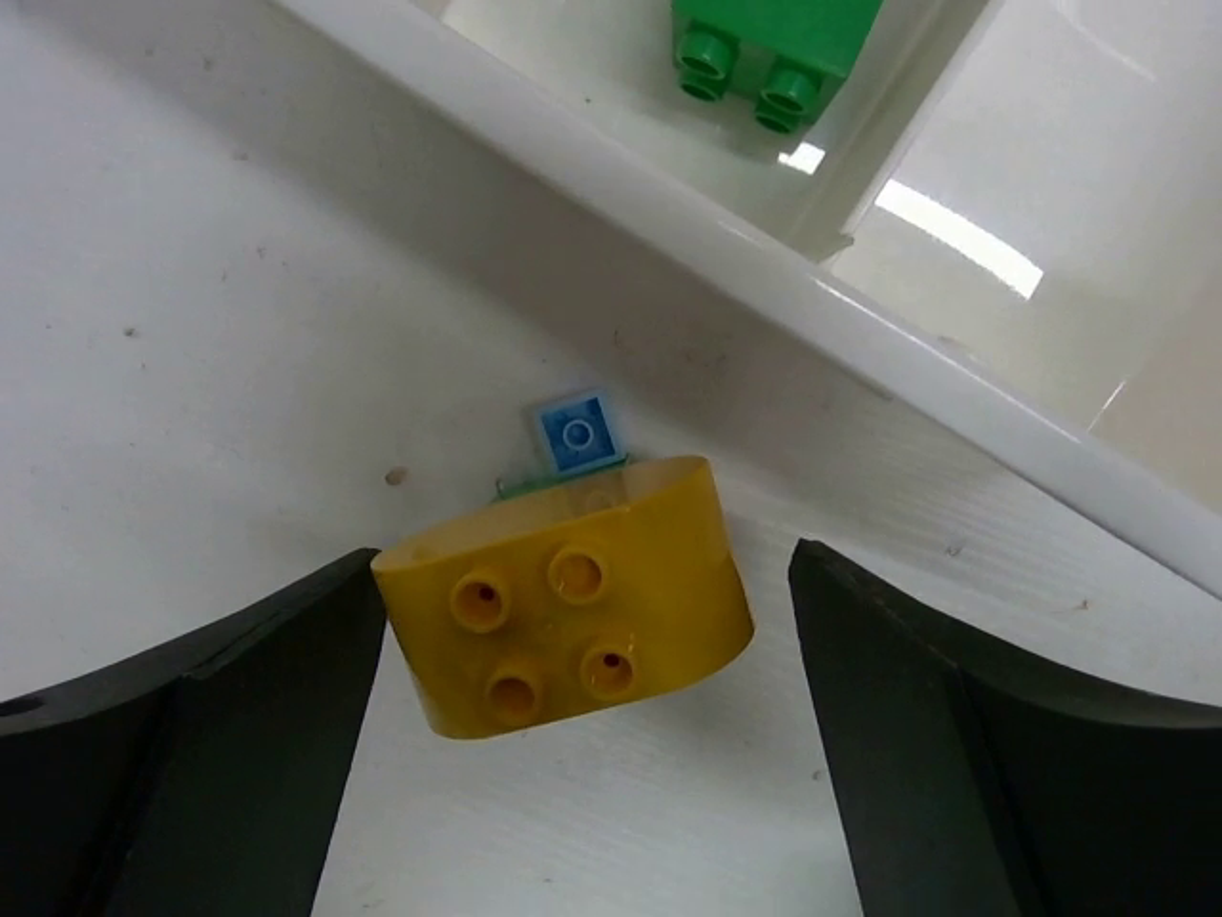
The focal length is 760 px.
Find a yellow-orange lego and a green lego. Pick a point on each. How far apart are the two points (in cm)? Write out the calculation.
Yellow-orange lego: pixel (579, 597), depth ≈ 11.5 cm
Green lego: pixel (783, 56), depth ≈ 12.2 cm
Gap across the image ≈ 9.3 cm
Depth gap = 12.2 − 11.5 = 0.7 cm
Total distance = √(gap across the image² + depth gap²) = √(9.3² + 0.7²) = 9.3 cm
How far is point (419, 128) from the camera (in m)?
0.163
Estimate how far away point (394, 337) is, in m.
0.171
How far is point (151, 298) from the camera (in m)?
0.172
